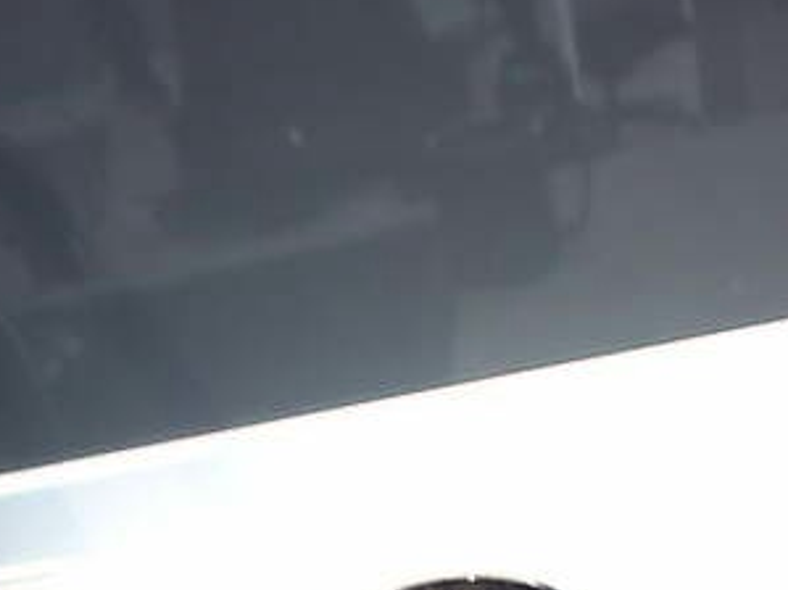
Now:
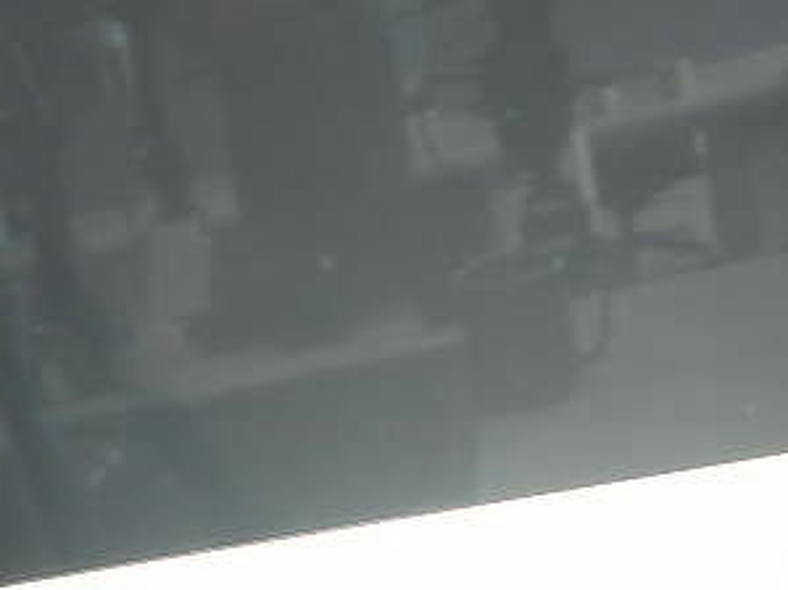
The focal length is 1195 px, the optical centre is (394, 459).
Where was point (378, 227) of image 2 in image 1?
[340, 96]
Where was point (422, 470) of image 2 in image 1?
[393, 358]
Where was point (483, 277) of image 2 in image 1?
[454, 149]
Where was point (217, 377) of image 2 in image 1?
[173, 263]
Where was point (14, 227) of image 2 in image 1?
out of view
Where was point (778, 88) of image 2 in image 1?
out of view
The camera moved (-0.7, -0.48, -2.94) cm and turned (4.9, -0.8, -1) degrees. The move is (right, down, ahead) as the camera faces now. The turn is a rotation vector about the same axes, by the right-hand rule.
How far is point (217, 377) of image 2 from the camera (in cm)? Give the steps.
Match in image 1: (173, 263)
Lens distortion: small
Corrected for the turn = (173, 263) rotated by (-4.9, 0.8, 1) degrees = (195, 363)
Shift in x = 195 − 217 = -22 px
Pixels from centre = 195 − 394 = -199 px
Depth = (focal length × move right − pixels from centre × move ahead) ÷ shift = (1195 × (-0.7) − (-199) × (-2.94)) ÷ (-22) = (-836.5 − 585.06) ÷ (-22) = -1421.56 ÷ (-22) = 64.6 cm
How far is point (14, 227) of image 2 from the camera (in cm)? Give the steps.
Match in image 1: out of view, so can't triangulate
Estimated depth ≈ 63.3 cm
